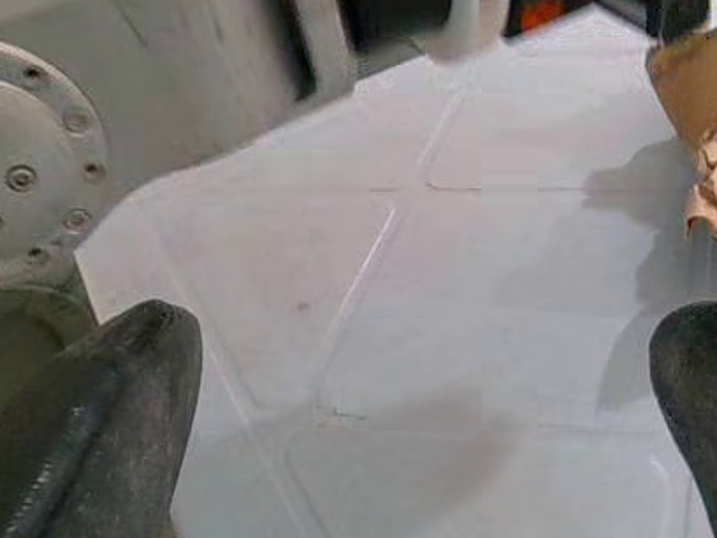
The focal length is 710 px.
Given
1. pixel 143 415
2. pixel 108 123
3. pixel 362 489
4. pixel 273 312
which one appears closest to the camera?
pixel 143 415

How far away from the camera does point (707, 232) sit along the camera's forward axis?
0.769 ft

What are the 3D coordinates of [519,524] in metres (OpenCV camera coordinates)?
(0.039, 0.062, 0.170)

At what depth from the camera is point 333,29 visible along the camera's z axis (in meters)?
0.14

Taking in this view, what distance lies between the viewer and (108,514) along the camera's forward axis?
0.07 m

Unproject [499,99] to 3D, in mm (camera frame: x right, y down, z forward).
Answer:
(64, -76, 325)

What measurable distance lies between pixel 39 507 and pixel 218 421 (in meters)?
0.15

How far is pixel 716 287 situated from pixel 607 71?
145 millimetres

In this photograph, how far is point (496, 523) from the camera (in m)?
0.17

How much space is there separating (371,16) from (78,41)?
0.06 m

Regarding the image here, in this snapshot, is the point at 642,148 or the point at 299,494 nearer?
the point at 299,494

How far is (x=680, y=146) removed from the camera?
0.27 metres

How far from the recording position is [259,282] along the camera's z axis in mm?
259

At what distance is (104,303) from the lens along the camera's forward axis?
269 millimetres

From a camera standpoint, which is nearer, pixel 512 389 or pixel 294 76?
pixel 294 76

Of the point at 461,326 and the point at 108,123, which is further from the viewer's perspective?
the point at 461,326

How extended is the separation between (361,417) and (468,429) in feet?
0.10

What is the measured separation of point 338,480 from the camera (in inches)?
7.42

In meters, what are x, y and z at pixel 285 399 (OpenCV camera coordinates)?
(-0.022, 0.039, 0.212)

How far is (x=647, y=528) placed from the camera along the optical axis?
0.16 m

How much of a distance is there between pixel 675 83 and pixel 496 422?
0.457ft

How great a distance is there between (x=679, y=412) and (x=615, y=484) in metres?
0.09

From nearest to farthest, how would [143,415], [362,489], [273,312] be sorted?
[143,415] → [362,489] → [273,312]
